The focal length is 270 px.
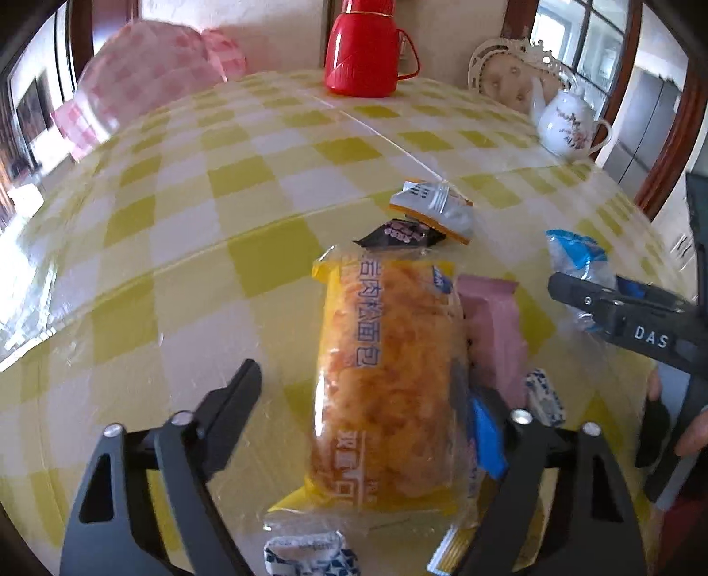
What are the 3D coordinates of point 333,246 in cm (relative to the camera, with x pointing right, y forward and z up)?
(-1.3, 17.3, 2.9)

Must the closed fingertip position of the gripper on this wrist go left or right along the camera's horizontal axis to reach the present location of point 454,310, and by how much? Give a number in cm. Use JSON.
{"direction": "right", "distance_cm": 4.1}

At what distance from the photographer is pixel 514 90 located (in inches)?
30.63

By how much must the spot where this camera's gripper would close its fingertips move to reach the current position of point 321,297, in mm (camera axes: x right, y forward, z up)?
(-17, 19, 32)

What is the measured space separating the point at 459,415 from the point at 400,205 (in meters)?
0.128

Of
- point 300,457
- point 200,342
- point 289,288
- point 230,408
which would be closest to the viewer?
point 230,408

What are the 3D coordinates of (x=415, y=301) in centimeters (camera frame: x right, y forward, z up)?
(2.4, 10.2, -0.4)

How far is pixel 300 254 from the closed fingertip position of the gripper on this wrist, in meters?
0.075

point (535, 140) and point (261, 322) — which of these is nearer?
point (261, 322)

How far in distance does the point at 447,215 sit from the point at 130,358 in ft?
0.698

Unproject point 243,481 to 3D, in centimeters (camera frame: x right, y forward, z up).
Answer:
(-4.8, 9.0, -8.2)

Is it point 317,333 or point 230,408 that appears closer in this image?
point 230,408

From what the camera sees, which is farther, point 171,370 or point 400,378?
point 171,370

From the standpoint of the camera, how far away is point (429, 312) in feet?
0.329

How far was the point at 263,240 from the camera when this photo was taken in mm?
171

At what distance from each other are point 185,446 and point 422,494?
7.5cm

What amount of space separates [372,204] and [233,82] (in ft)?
2.091

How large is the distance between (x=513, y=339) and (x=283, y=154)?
25.3cm

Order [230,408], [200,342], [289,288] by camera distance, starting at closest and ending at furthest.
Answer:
[230,408] → [200,342] → [289,288]

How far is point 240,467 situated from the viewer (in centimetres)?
9.4

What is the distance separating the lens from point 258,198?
0.648ft

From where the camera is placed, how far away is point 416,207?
0.541 feet

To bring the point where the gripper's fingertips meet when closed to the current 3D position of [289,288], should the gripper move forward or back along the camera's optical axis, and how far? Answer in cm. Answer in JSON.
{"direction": "forward", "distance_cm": 2.1}

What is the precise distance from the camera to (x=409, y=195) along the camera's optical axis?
0.168 m

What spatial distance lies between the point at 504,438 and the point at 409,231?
4.79 inches

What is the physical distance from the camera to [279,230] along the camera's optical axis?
17.7 cm

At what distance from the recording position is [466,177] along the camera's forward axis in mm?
249
